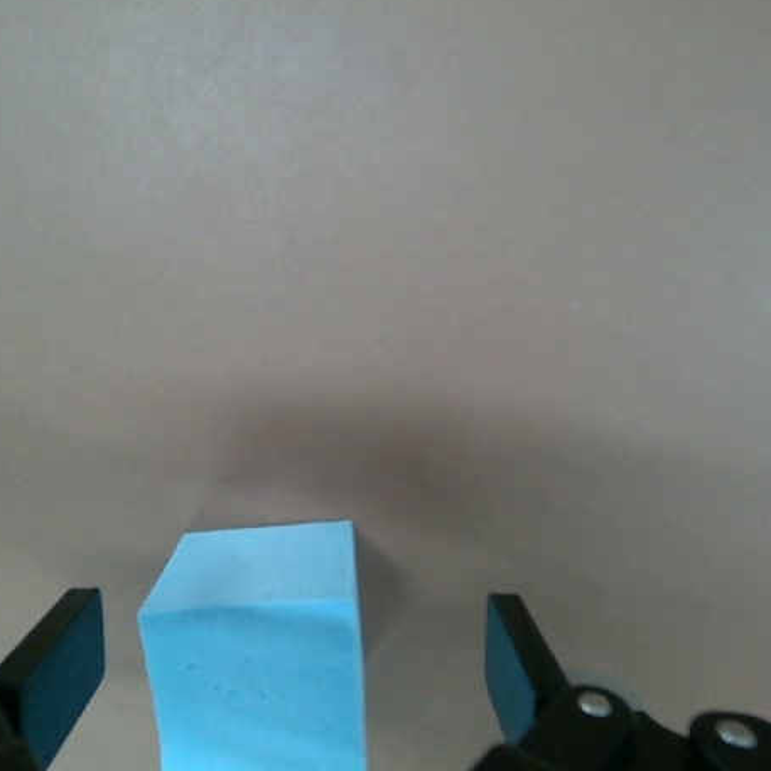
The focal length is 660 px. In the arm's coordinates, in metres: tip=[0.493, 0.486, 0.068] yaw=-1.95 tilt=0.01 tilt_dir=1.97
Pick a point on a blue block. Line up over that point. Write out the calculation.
Blue block: pixel (255, 646)
Going straight down, the gripper lands at: (313, 508)
Gap right in the picture ≈ -0.014 m
Gap up in the picture ≈ -0.017 m
Picture right, in the arm's axes = (cos(yaw), sin(yaw)) = (cos(-1.95), sin(-1.95)) = (-0.370, -0.929)
Picture up, in the arm's axes = (-sin(yaw), cos(yaw)) = (0.929, -0.370)
Move = gap right × picture right + gap up × picture up = -0.014 × (-0.370, -0.929) + (-0.017) × (0.929, -0.370) = (-0.011, 0.019) m
New position = tip + move = (0.493, 0.486) + (-0.011, 0.019) = (0.482, 0.505) m
Distance to move = √((-0.011)² + 0.019²) = 0.022 m
Already lined up (within 0.02 m)? 0.022 ≥ 0.02, so no
